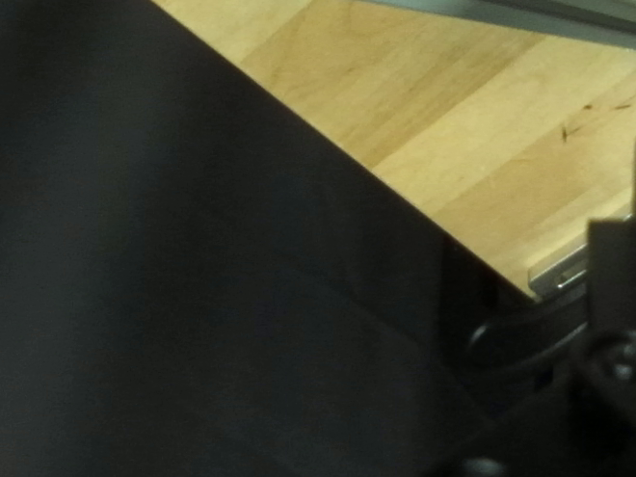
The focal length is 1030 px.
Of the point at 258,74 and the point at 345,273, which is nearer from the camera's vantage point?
the point at 258,74

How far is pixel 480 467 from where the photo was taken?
0.10 metres

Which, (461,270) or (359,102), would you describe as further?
(461,270)

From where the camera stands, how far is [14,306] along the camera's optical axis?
441mm

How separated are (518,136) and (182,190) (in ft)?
0.53

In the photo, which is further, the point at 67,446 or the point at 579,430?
the point at 67,446

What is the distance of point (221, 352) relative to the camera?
1.653 ft

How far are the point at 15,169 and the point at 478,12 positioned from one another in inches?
10.43

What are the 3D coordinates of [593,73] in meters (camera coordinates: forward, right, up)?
(0.397, 0.109, 0.065)

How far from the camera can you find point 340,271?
0.53 metres

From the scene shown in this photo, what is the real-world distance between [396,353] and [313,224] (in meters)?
0.10

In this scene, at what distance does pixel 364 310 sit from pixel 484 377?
8.9cm

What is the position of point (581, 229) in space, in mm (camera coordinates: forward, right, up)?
(452, 117, 3)

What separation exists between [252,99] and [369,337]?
0.514ft

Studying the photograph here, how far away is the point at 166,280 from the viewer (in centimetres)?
48.7

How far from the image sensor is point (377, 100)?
1.374 feet

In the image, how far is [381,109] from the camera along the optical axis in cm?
42.1

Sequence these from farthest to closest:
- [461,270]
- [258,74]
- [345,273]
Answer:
[345,273] > [461,270] > [258,74]

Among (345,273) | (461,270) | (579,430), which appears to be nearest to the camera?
(579,430)

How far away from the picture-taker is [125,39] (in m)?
0.46

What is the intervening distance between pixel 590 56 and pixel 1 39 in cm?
24.7

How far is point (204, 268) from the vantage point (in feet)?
1.65

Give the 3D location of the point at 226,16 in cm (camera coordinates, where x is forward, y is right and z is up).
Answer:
(40.0, -3.4, 8.4)
